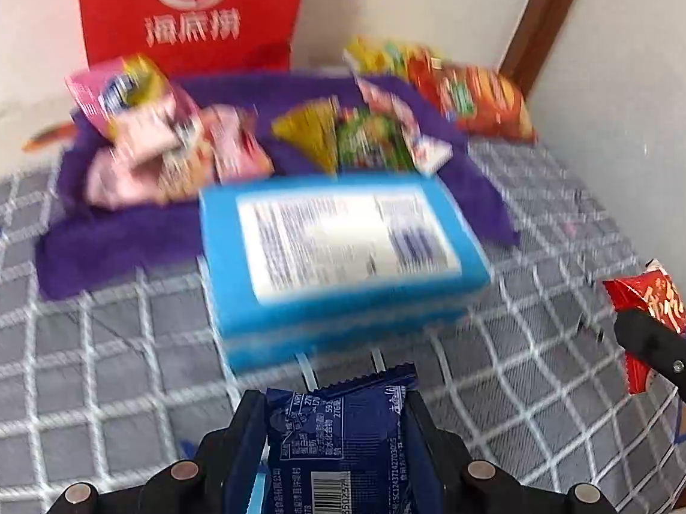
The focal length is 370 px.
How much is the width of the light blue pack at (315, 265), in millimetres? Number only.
97

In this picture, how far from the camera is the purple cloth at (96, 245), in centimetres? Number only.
19.4

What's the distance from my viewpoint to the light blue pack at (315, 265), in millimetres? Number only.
178

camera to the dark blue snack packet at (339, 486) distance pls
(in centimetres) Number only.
10.0

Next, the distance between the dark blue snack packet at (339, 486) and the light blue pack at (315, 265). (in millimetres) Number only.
107

